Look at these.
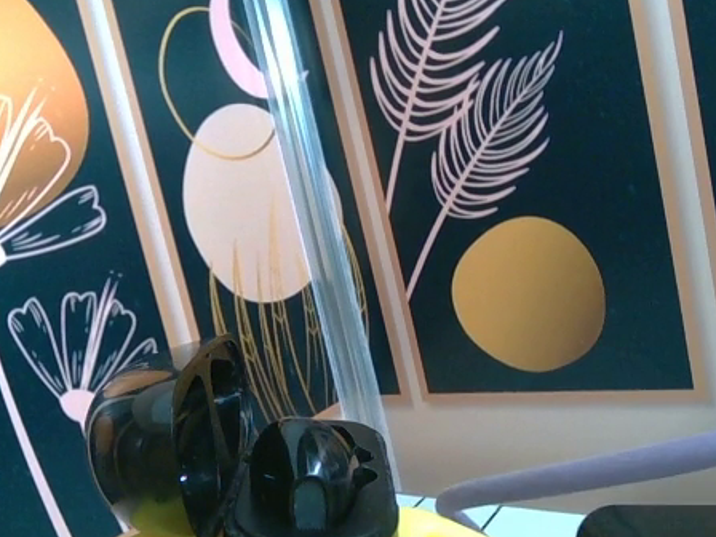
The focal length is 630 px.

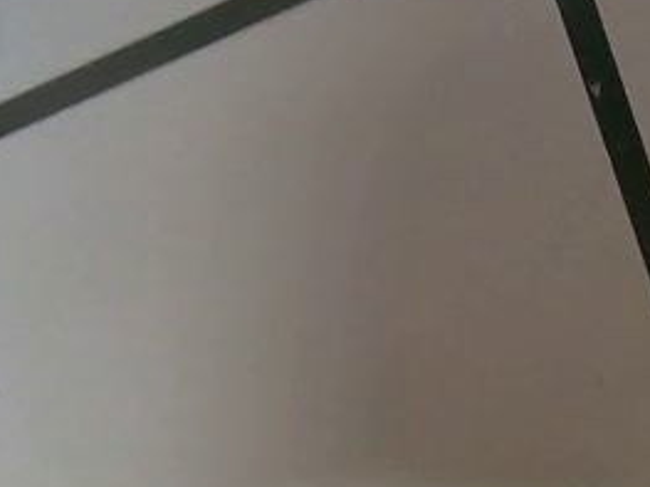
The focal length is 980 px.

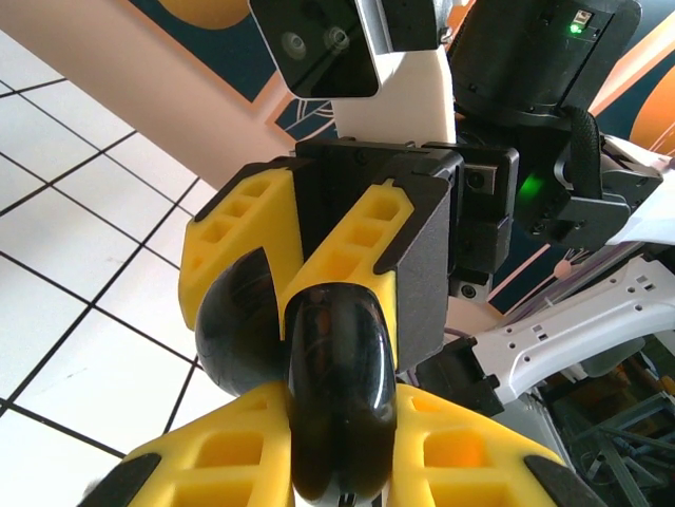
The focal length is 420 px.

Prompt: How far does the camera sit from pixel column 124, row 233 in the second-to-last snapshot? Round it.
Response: 0.13 m

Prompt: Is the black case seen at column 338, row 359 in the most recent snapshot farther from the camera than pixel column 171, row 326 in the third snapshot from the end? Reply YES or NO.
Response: NO

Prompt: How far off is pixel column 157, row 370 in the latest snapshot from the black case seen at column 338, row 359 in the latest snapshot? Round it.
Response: 0.32 m

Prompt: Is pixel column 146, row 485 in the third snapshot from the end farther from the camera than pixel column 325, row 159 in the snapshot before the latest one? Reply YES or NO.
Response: NO

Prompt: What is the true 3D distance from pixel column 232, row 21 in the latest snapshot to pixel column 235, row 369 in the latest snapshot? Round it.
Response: 0.59 m

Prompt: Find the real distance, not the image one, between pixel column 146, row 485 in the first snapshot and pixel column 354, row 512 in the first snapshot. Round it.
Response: 0.02 m

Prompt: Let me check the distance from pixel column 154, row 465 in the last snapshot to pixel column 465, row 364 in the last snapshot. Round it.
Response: 0.41 m

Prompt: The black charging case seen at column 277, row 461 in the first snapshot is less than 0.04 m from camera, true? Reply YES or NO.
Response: NO

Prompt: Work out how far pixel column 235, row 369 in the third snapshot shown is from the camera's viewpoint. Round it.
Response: 0.09 m

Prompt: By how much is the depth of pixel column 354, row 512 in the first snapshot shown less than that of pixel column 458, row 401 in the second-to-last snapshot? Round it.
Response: 0.05 m

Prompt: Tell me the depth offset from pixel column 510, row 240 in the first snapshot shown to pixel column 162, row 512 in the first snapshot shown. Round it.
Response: -0.67 m

